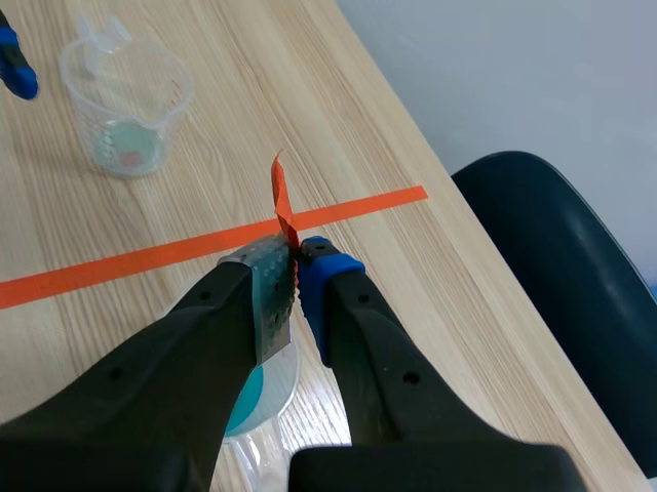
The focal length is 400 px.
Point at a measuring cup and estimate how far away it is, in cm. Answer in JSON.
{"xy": [130, 89], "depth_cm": 40.4}
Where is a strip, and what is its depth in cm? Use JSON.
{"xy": [26, 289], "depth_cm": 28.7}
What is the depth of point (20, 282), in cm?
28.7
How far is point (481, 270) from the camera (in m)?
0.494
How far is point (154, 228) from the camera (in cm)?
34.8
